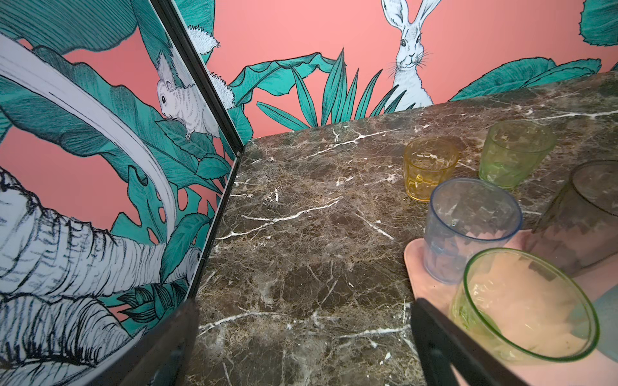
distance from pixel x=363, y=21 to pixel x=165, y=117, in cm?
48.9
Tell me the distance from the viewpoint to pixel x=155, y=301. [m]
0.392
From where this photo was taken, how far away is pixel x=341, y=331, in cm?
31.8
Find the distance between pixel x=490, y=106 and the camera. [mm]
550
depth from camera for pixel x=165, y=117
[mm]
465
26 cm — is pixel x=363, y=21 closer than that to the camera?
No
